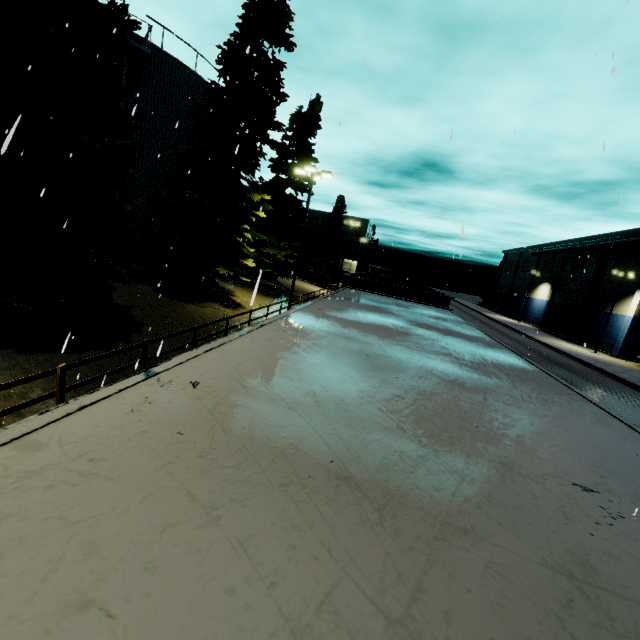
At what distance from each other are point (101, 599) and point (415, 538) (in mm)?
624

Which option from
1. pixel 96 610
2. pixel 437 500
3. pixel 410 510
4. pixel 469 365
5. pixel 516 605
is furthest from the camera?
pixel 469 365

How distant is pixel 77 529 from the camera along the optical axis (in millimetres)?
611

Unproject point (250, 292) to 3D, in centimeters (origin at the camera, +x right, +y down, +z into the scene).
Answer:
(-576, -228, 2652)

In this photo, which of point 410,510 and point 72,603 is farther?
point 410,510

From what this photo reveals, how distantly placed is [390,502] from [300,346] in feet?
4.34

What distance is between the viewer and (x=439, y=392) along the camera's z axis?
1.76m

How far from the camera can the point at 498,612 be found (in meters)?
0.62

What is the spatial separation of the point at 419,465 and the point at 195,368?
1.00m

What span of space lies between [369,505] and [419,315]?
4520mm

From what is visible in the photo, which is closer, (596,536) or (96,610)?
(96,610)

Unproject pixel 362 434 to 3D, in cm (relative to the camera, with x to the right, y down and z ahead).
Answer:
(15, 42, 116)

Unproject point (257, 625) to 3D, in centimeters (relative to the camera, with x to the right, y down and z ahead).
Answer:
(-10, 49, 52)

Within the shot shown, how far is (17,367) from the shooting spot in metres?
8.01

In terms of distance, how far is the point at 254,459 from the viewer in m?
0.91

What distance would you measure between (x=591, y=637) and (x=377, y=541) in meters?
0.41

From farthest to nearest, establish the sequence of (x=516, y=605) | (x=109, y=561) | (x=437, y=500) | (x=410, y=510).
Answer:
(x=437, y=500)
(x=410, y=510)
(x=516, y=605)
(x=109, y=561)

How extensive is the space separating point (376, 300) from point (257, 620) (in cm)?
572

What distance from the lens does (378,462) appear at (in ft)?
3.33

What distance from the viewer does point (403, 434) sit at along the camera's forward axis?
4.01 ft

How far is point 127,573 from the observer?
553 mm

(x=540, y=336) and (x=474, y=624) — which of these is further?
(x=540, y=336)

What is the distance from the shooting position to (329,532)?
2.36 ft
